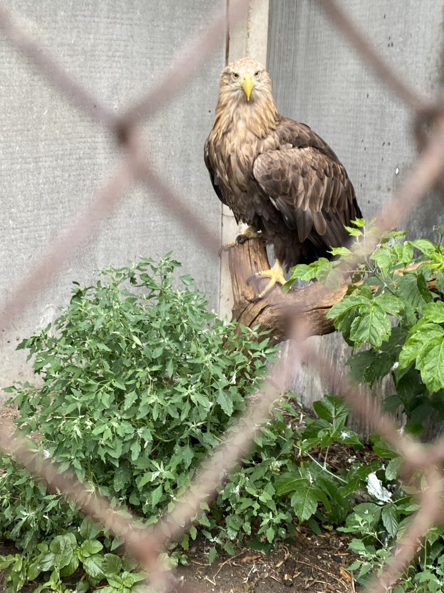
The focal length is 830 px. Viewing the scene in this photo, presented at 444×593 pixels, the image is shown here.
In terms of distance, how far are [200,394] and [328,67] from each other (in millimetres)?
1849

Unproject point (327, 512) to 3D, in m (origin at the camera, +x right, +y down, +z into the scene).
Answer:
(0.37, 0.75, 2.98)

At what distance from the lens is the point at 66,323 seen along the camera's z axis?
2.97 m

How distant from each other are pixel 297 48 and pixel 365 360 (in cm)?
203

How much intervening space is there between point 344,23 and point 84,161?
11.6ft

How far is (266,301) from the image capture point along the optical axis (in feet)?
10.0

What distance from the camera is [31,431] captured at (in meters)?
2.90

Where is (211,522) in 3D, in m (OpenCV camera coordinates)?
(-0.04, 0.74, 2.82)

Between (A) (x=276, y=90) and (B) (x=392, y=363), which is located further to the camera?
(A) (x=276, y=90)

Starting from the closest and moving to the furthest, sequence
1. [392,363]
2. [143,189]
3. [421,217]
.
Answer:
[392,363] → [421,217] → [143,189]

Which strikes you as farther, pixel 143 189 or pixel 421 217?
pixel 143 189

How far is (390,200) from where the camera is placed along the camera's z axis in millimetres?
3491

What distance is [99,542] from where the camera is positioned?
8.74ft

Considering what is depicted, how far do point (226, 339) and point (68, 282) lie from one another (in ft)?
4.65

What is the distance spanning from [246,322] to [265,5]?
77.1 inches

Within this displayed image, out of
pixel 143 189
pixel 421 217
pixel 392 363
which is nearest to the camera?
pixel 392 363

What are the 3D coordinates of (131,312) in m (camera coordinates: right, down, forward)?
(-0.31, 0.05, 2.87)

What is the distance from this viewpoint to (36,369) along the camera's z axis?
2.86 m

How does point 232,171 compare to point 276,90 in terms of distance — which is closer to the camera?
point 232,171

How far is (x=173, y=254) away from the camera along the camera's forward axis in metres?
4.43

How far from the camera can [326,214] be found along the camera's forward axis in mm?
3405

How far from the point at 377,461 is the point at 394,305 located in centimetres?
93

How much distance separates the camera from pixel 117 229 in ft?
13.7
